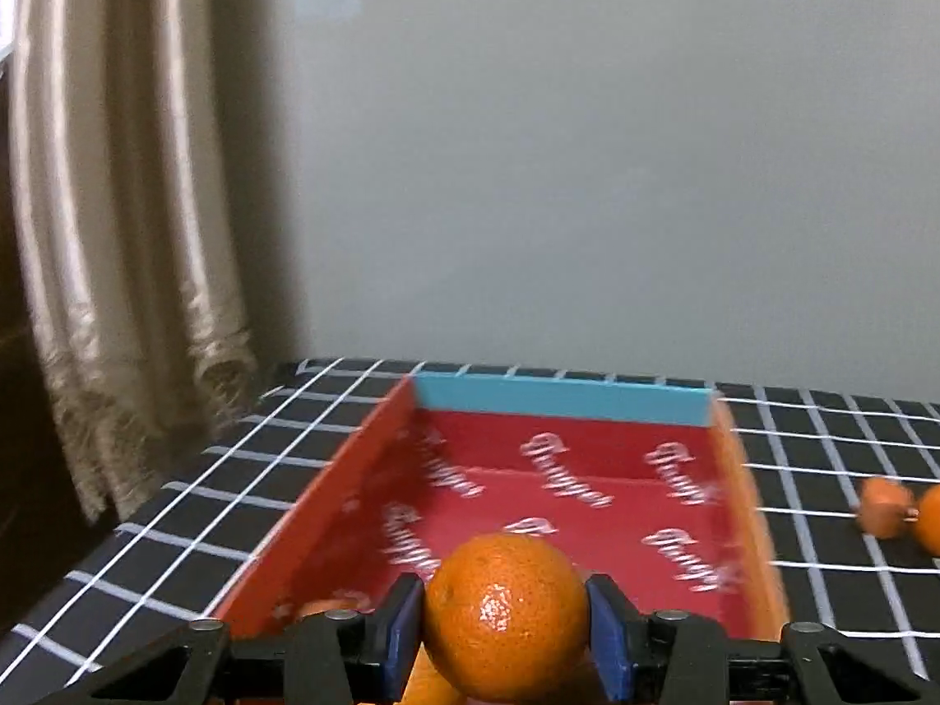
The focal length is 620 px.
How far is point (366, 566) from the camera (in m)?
0.273
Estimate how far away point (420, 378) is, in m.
0.335
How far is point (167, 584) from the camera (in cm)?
26.3
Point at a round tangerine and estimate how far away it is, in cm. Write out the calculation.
Location: (504, 600)
Opposite edges: (506, 533), (506, 702)
Span in pixels = 702 − 533 = 169 px
Actual span ≈ 3.7 cm
Distance from the camera = focal length × actual span / span in pixels = 620 × 3.7 / 169 = 13.6 cm
